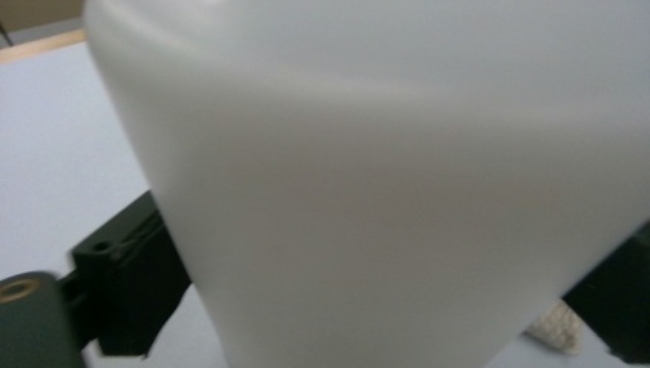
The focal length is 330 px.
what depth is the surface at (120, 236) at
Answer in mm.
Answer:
About 66 mm.
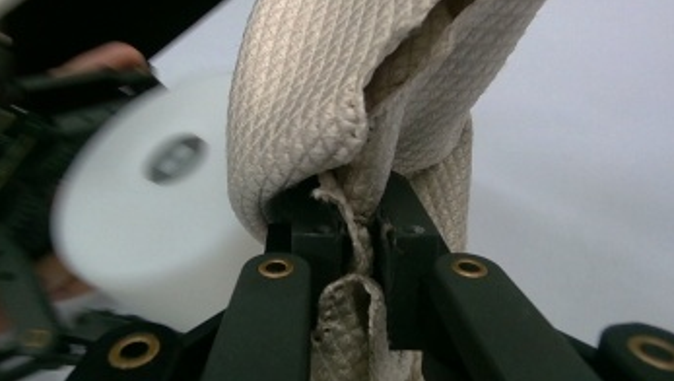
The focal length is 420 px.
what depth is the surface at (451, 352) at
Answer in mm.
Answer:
About 69 mm.
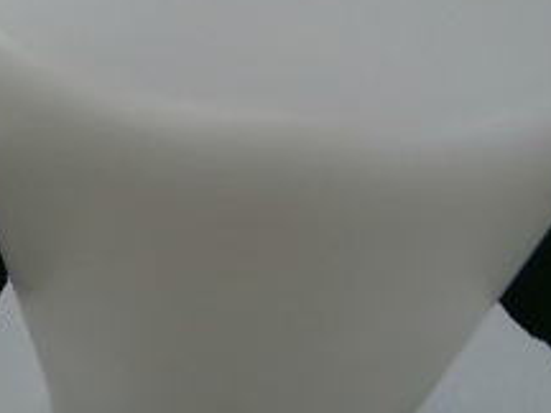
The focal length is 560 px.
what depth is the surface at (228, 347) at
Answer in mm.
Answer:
About 61 mm.
